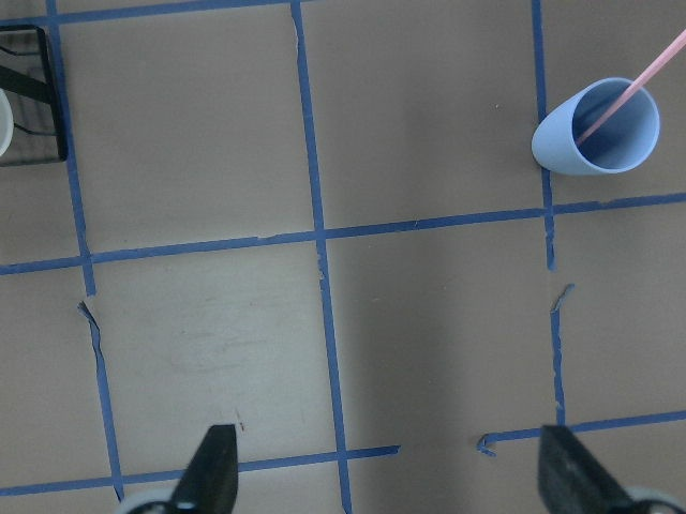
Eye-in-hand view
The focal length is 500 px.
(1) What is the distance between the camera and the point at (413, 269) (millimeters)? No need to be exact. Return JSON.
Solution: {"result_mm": 518}
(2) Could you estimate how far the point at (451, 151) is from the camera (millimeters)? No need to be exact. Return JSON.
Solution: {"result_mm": 509}
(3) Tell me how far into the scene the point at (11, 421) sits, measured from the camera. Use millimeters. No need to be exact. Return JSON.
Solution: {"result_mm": 515}
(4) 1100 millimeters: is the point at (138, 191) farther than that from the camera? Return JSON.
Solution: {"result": false}
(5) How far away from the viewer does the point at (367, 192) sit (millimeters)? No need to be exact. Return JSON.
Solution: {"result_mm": 509}
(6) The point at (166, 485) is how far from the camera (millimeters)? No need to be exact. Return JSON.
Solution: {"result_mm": 527}
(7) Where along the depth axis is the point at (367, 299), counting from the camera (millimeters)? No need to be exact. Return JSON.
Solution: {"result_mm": 519}
